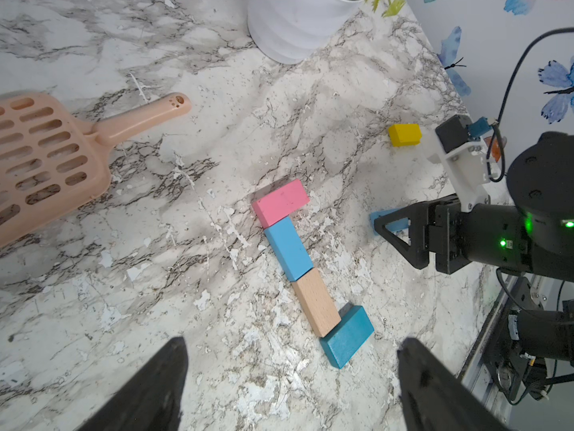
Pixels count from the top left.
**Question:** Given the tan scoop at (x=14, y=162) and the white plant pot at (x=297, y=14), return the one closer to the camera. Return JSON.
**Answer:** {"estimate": "tan scoop"}

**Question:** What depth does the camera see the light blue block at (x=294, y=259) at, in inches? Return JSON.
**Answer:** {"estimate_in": 11.0}

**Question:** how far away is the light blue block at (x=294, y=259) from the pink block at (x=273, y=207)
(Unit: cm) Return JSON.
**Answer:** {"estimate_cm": 5.5}

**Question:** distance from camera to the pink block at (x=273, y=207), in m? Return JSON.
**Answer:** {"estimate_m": 0.285}

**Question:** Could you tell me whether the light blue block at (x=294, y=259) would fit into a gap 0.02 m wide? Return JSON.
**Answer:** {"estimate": false}

